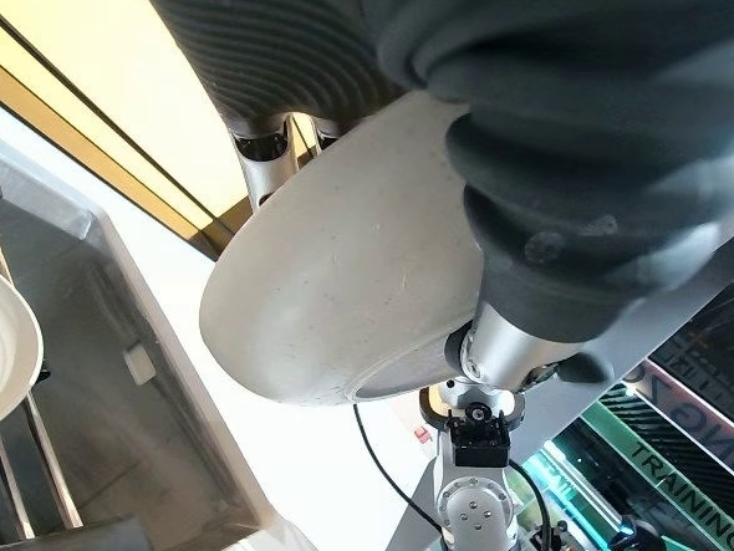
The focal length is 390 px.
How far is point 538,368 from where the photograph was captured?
0.298 feet

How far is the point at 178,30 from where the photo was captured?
3.08 inches

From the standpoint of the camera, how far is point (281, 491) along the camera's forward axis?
0.44 meters

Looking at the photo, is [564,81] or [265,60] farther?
[265,60]

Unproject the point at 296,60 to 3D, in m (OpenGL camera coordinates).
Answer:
(-0.014, 0.042, -0.081)

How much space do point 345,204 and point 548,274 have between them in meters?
0.04

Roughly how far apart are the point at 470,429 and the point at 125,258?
1.652 ft

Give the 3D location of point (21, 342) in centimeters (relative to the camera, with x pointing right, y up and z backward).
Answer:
(-29.8, -5.9, -33.5)

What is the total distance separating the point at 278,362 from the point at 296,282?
28 mm

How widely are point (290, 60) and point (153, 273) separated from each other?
578mm

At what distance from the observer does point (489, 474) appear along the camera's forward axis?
1.025ft

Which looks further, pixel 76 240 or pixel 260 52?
pixel 76 240

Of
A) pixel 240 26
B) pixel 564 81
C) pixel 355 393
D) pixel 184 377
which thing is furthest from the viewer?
pixel 184 377

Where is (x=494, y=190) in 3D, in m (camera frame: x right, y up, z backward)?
(0.020, 0.013, -0.062)

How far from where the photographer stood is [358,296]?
0.09m

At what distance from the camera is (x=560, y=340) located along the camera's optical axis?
0.08 meters

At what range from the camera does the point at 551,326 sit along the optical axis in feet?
0.25

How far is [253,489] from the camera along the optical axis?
1.366 ft

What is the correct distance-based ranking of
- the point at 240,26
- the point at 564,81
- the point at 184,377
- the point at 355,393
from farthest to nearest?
the point at 184,377 → the point at 355,393 → the point at 240,26 → the point at 564,81

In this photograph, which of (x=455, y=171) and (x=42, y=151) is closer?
(x=455, y=171)

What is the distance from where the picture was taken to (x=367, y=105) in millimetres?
95

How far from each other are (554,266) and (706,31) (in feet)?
0.11

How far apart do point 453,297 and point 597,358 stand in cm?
13.0
